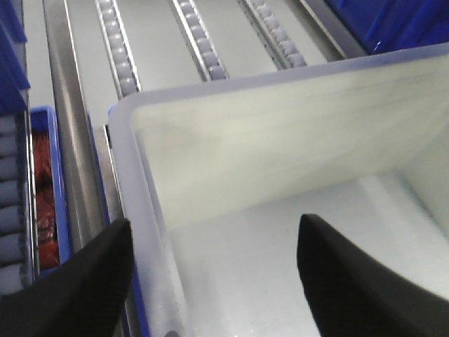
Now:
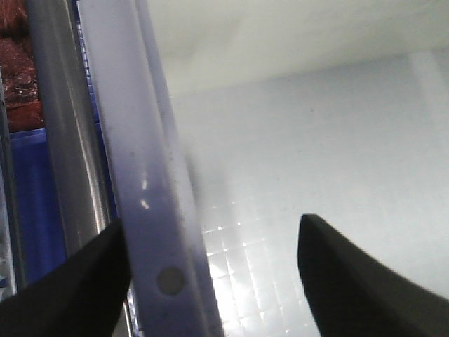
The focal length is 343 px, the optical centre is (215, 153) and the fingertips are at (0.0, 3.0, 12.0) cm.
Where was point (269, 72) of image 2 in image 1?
[243, 203]
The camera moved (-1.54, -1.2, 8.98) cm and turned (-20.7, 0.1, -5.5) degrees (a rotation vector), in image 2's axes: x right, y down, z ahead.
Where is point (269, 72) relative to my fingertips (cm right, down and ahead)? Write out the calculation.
Same point in image 1: (243, 203)
Lens distortion: small
Without the rotation = (243, 203) rotated by (20.7, -0.1, 5.5) degrees = (244, 80)
Parallax in x = 244 − 269 = -25 px
Pixels from centre = 244 − 215 = 29 px
Depth = (focal length × move right − pixels from centre × move ahead) / parallax = (343 × (-1.54) − 29 × 8.98) / (-25) = (-528.22 − 260.42) / (-25) = -788.64 / (-25) = 31.5 cm
Right of the camera = (x − centre x) × depth / focal length = (269 − 215) × 31.5 / 343 = 5.0 cm
Down from the camera = (y − centre y) × depth / focal length = (72 − 153) × 31.5 / 343 = -7.4 cm
From the fingertips = (right, down, depth) − fingertips = (5.0, -7.4, 31.5) − (0.0, 3.0, 12.0) = (5.0, -10.4, 19.5) cm
Would the fingertips close on that exact spot? no
